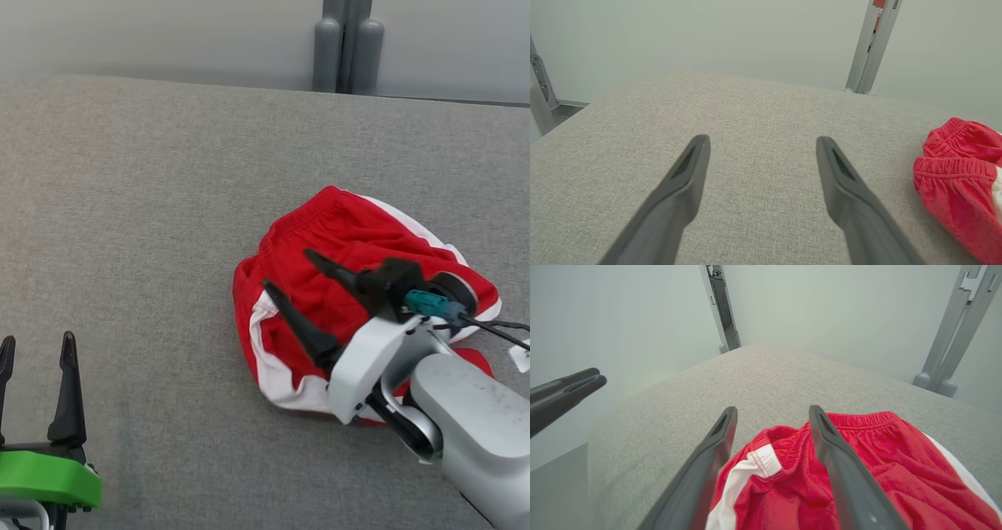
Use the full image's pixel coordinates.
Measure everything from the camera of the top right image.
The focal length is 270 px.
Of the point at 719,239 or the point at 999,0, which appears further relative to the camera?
the point at 999,0

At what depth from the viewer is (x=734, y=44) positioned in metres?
0.74

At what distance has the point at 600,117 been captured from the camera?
0.34m

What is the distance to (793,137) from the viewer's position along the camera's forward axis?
313 mm

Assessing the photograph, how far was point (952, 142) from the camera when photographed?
297 millimetres

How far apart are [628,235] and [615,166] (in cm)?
22.8

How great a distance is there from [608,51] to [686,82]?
0.51 m

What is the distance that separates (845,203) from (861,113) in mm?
328

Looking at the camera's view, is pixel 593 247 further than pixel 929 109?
No

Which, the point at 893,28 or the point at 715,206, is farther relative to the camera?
the point at 893,28

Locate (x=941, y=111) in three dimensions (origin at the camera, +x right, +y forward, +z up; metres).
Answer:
(0.270, 0.420, 0.032)

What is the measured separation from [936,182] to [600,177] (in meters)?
0.29

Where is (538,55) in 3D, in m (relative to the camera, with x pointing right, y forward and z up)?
(-0.729, 0.808, 0.247)

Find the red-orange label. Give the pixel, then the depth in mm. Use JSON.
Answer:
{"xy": [881, 0], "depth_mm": 652}

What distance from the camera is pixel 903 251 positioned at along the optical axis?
0.06m

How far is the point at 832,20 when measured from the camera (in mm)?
685

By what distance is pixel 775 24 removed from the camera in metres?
0.70

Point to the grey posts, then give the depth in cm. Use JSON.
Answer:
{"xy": [881, 48], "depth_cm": 71.4}

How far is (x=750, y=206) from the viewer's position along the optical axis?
0.23 meters
